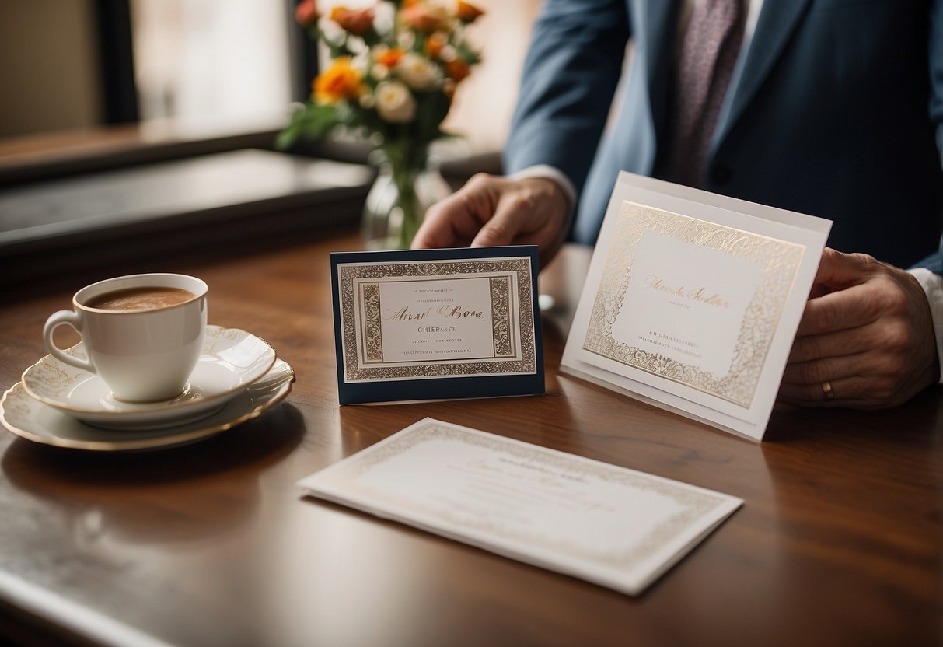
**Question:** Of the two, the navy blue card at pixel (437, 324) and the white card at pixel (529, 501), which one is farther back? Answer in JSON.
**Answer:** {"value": "navy blue card"}

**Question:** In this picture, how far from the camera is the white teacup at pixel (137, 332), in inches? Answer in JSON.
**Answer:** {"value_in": 28.3}

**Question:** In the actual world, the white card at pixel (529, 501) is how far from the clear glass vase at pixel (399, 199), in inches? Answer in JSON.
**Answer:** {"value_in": 22.1}

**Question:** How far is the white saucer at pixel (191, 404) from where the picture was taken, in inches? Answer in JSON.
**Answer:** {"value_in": 28.1}

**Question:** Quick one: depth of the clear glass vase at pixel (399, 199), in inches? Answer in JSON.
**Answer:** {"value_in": 46.6}

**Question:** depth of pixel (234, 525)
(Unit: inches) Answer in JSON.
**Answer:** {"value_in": 25.7}

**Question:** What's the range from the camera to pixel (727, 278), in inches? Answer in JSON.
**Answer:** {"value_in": 29.7}

